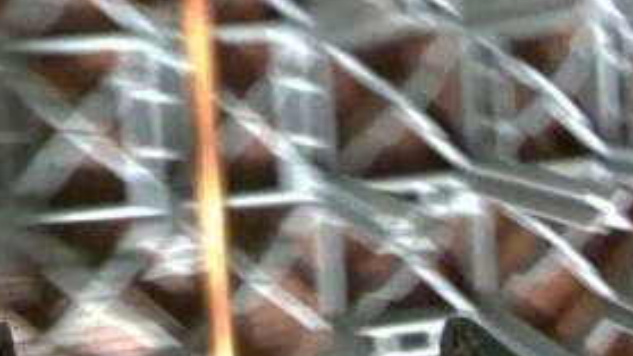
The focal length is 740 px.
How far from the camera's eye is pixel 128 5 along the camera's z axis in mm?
233

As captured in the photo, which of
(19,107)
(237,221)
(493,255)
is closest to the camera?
(19,107)

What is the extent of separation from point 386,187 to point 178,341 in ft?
0.293

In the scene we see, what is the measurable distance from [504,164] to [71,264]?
0.502 feet

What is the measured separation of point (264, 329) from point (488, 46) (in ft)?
0.412

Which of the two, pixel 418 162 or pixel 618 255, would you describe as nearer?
pixel 418 162

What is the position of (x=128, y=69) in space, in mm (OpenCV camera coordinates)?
(-62, -36, 235)

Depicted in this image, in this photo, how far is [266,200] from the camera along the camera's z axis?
253 millimetres

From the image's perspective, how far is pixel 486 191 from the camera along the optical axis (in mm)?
263

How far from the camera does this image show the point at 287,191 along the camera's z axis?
0.254 meters

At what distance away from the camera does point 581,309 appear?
0.285 metres

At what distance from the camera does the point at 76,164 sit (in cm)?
23.7

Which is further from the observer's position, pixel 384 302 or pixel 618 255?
pixel 618 255

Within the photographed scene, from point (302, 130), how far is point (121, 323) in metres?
0.090

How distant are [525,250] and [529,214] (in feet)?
0.053

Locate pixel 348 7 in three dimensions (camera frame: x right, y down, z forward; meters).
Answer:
(0.010, -0.058, 0.249)

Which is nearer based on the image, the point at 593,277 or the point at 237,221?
the point at 237,221

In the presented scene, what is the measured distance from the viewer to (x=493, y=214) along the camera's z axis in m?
0.271

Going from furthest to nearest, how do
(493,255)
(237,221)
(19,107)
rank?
1. (493,255)
2. (237,221)
3. (19,107)

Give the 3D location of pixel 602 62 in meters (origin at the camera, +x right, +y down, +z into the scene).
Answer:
(0.101, -0.042, 0.271)

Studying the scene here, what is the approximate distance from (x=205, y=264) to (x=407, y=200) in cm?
7.3

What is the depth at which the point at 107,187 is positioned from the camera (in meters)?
0.240

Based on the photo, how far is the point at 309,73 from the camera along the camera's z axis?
0.817 feet
